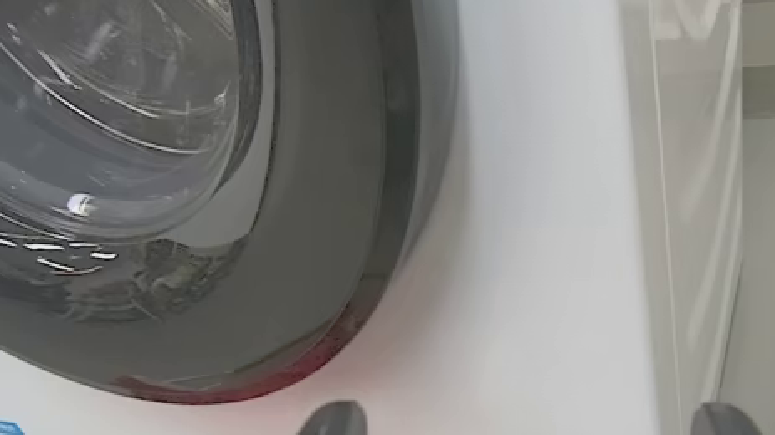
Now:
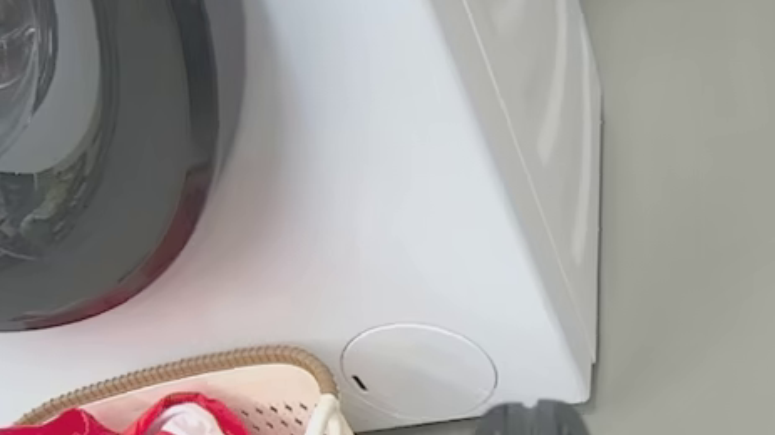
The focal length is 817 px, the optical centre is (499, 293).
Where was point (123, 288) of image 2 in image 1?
[241, 384]
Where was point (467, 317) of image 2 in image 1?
out of view
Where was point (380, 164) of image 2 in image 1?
[536, 331]
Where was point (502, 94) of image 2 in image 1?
[673, 281]
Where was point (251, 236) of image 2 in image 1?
[381, 361]
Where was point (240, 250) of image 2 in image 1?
[364, 369]
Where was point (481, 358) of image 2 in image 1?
out of view
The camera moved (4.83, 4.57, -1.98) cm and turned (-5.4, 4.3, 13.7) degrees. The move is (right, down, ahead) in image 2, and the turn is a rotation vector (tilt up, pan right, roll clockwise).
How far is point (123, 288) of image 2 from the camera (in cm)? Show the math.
In image 1: (241, 384)
Lens distortion: small
With the camera's turn undone = (241, 384) rotated by (5.4, -4.3, -13.7) degrees = (196, 375)
Shift in y = 375 − 288 = 87 px
Pixels from centre = 375 − 293 = 82 px
Depth = (focal length × move down − pixels from centre × move ahead) / shift = (817 × 4.57 − 82 × (-1.98)) / 87 = (3733.69 − (-162.36)) / 87 = 3896.05 / 87 = 44.8 cm
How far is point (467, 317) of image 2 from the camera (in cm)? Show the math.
In image 1: out of view, so can't triangulate
Depth by eye ≈ 49.3 cm
